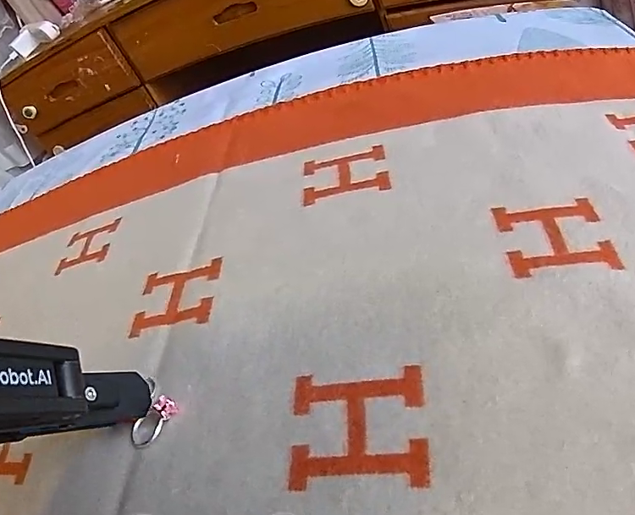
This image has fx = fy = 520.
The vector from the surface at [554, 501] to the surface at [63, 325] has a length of 254 millimeters.
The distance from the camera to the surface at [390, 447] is 151 millimeters.
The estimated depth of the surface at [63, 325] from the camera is 263 millimeters.
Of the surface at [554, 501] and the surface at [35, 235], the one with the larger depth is the surface at [35, 235].
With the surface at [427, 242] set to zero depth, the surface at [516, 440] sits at -75 millimeters.
